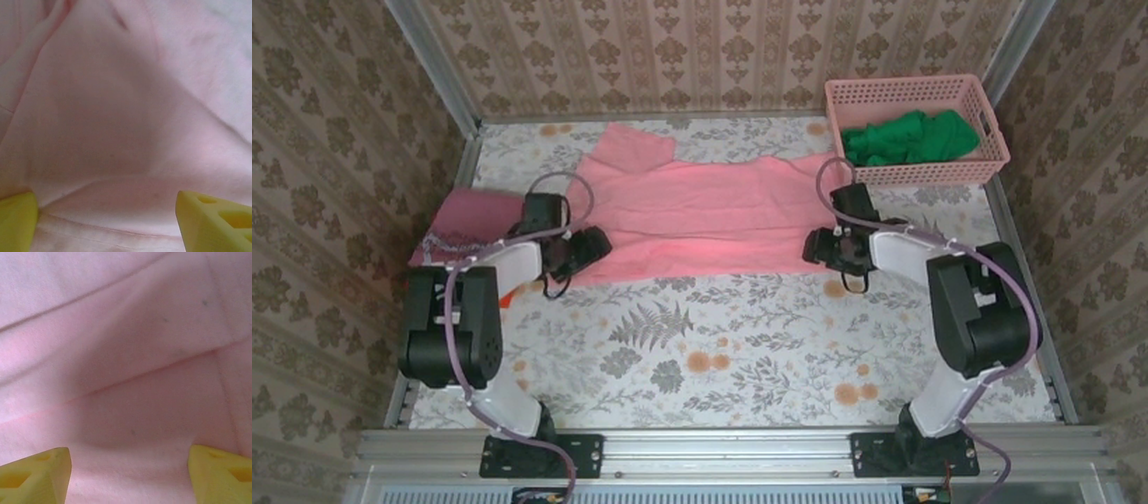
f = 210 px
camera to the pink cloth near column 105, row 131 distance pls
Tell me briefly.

The camera sees the pink cloth near column 105, row 131 at a depth of 10.5 cm.

